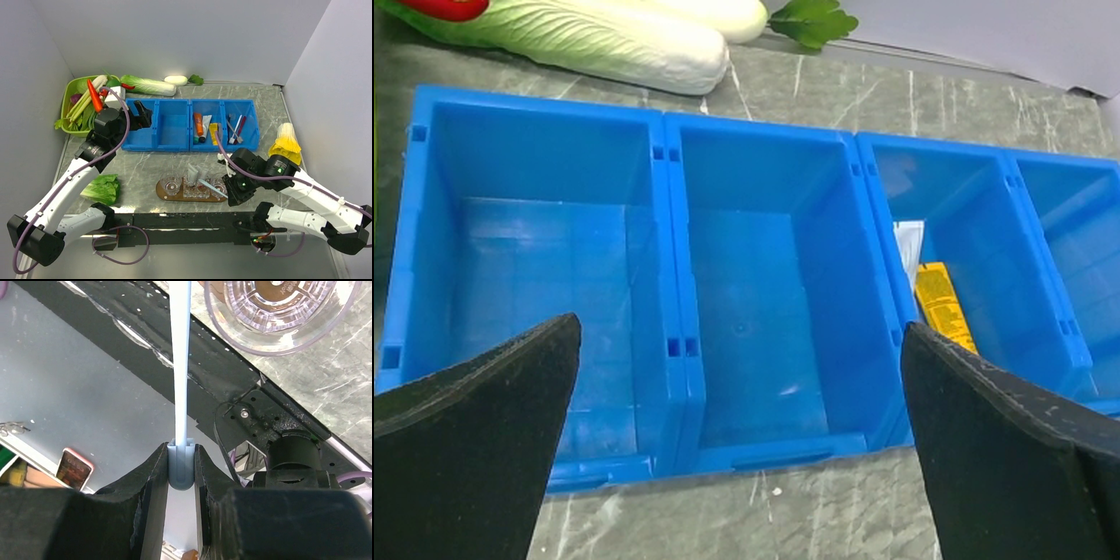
> Answer this for the image: the spot at (855, 349) closer to the camera than the spot at (749, 1)? True or false?
true
> In three-dimensional space, how far apart are the spot at (851, 23) and the yellow pack located at (945, 305)?
about 12.2 inches
> Between the spot at (495, 291) and the spot at (851, 23), how much farther out is the latter?
about 6.5 inches
